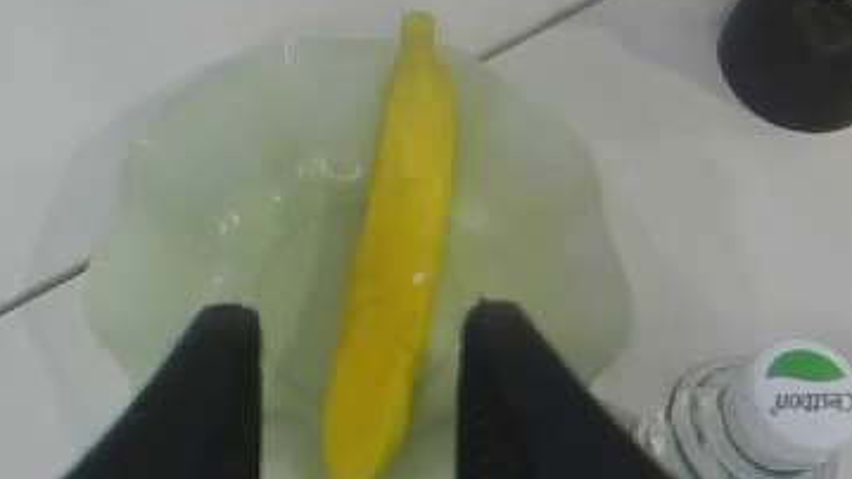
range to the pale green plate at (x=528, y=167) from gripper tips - 0.404 m.
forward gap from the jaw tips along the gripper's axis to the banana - 0.336 m.
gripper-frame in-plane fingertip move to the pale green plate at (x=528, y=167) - 0.079 m right and 0.148 m down.
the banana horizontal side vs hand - Right.
